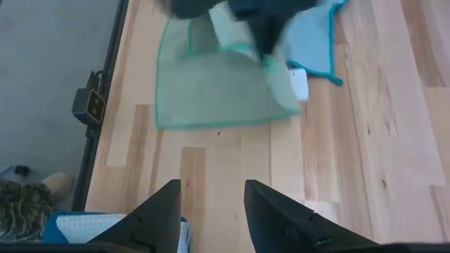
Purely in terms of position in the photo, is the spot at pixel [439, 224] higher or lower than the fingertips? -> In the photo, the spot at pixel [439, 224] appears lower than the fingertips.
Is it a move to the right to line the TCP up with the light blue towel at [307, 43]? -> Yes.
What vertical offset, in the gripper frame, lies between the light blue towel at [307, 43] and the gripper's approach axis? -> In the eye-in-hand camera, the up/down gap between the gripper's aim and the light blue towel at [307, 43] is 0.057 m up.
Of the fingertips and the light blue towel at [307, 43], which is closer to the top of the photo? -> The light blue towel at [307, 43] is nearer the top of the photo than the fingertips.
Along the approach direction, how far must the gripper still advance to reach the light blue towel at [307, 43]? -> To be level with the light blue towel at [307, 43], the gripper must still advance 0.381 m.
